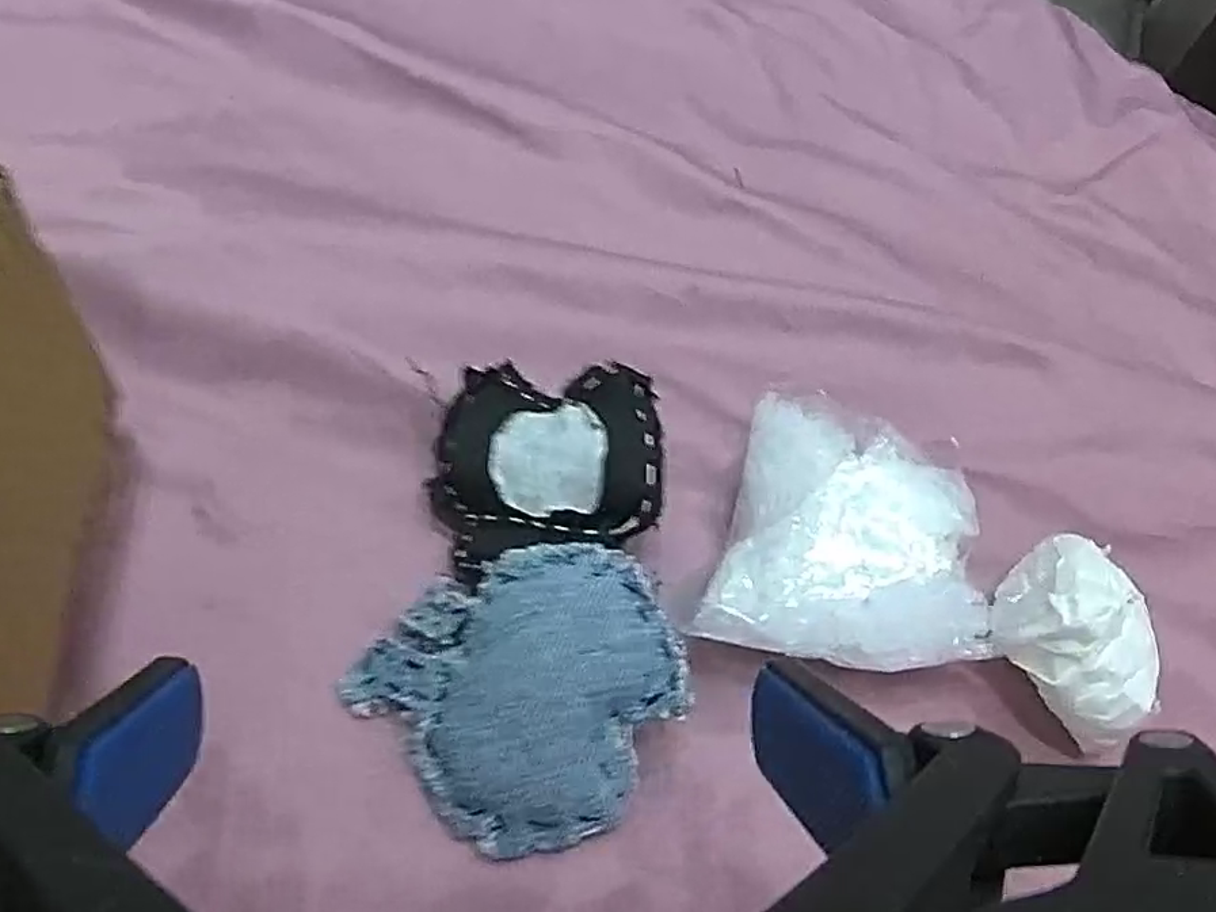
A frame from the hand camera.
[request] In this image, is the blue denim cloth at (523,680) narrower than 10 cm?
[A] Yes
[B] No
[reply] A
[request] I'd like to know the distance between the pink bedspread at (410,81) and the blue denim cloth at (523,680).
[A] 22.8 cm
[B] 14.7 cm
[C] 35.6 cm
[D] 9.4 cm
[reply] A
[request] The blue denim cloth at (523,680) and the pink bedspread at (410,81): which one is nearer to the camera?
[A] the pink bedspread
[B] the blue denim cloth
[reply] B
